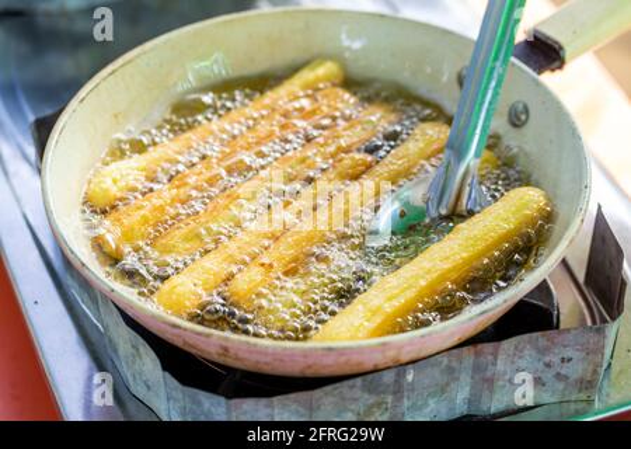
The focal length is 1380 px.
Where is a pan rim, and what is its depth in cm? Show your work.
Position in the image: (299, 344)
Edge pixels: (42, 176), (568, 243)
Apparent size = √((568 - 42)² + (243 - 176)²) = 530 px
Real size ≈ 23.0 cm
Depth = focal length × real size / apparent size = 1380 × 23.0 / 530 = 59.9 cm
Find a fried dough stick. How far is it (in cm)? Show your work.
Position in the image: (213, 174)
Edge pixels: (98, 242), (348, 93)
Apparent size = √((348 - 98)² + (242 - 93)²) = 291 px
Real size ≈ 14.8 cm
Depth = focal length × real size / apparent size = 1380 × 14.8 / 291 = 70.2 cm
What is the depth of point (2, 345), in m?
0.686
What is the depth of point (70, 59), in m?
0.843
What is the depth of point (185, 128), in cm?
75.1
